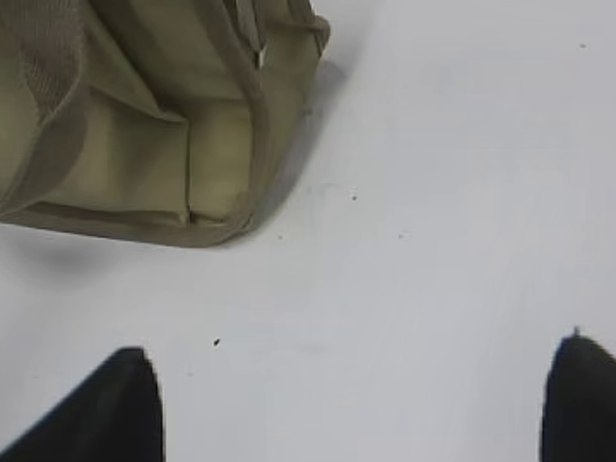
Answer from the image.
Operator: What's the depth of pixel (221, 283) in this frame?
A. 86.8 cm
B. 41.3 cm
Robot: B
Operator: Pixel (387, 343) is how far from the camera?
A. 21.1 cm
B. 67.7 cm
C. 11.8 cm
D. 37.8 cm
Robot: D
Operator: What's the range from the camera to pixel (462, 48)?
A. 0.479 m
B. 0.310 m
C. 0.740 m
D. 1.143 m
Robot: A
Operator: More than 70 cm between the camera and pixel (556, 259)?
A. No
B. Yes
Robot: A
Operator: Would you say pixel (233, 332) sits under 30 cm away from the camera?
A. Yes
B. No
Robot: B
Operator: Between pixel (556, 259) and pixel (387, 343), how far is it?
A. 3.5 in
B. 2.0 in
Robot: A
